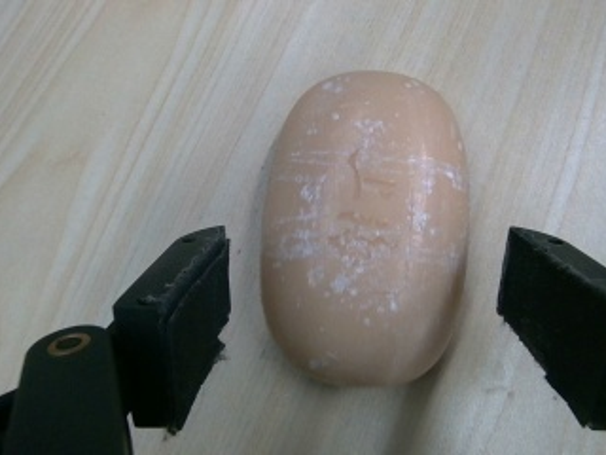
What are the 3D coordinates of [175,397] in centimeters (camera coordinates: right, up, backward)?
(-2.1, -2.8, -6.9)

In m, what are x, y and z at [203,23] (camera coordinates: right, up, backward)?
(-0.037, 0.076, -0.155)

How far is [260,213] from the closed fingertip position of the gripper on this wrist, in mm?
42

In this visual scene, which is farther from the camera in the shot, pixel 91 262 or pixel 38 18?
pixel 38 18

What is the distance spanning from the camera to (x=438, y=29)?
0.143m

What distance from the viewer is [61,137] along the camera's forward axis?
0.152 m

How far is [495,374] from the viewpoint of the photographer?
11.9 centimetres

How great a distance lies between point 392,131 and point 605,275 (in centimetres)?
6.0

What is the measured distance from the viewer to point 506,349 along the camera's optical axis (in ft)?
0.395

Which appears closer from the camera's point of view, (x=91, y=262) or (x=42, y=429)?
(x=42, y=429)

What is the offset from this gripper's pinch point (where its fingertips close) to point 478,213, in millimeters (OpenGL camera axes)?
(40, 12, -17)

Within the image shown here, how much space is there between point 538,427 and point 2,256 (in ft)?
0.592

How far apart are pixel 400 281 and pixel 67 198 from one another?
0.387 ft

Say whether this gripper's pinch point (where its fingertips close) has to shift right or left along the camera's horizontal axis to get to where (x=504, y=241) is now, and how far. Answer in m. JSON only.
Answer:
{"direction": "right", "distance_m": 0.047}

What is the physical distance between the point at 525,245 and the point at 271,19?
120mm

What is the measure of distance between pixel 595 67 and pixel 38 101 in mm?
199

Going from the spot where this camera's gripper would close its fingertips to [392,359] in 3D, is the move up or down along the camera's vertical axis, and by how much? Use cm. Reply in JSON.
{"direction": "down", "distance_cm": 2.5}

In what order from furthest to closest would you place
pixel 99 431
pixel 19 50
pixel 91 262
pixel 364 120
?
pixel 19 50, pixel 91 262, pixel 364 120, pixel 99 431

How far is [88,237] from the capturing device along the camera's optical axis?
0.144m

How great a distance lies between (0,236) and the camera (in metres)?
0.148

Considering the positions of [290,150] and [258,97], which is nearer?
[290,150]

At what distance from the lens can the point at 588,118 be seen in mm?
131

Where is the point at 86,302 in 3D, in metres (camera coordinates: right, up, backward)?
(-0.071, -0.025, -0.139)

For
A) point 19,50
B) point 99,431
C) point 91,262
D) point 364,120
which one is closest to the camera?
point 99,431

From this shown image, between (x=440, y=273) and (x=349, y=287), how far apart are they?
0.077ft

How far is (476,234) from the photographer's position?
12.8 cm

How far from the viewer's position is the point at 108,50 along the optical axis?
6.20 inches
